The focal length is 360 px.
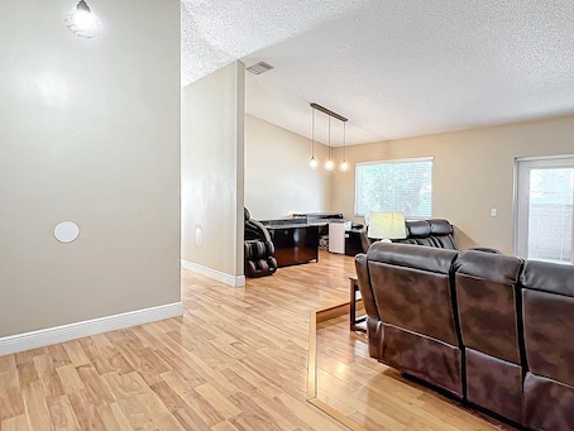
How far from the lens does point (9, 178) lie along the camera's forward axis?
9.88 ft

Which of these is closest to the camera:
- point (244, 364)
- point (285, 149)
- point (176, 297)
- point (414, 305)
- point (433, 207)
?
point (414, 305)

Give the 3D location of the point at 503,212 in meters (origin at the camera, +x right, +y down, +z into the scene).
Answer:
(3.59, -0.05, 5.77)

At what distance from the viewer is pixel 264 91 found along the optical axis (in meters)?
6.33

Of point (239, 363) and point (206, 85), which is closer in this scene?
point (239, 363)

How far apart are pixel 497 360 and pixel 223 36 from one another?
429cm

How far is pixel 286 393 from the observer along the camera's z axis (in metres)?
2.42

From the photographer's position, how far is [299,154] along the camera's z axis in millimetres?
8382

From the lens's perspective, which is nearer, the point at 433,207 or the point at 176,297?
the point at 176,297

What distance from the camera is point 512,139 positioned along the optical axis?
5619mm

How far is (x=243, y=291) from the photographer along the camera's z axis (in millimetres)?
4860

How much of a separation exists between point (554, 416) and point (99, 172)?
3.72 m

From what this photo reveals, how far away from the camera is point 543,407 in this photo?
6.05ft

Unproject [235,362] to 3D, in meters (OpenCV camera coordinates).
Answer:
(-0.38, 1.12, 2.87)

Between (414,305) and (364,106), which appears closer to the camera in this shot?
(414,305)

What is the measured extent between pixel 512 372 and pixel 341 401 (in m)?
1.03

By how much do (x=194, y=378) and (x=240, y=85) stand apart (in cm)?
373

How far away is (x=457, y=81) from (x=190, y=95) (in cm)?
418

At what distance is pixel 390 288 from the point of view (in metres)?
2.42

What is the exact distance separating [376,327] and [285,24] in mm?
3247

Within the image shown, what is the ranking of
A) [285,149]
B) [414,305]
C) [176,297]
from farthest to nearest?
[285,149] > [176,297] > [414,305]

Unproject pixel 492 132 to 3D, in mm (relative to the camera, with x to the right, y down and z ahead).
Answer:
(3504, -1425, 5878)

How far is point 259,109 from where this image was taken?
7215 mm
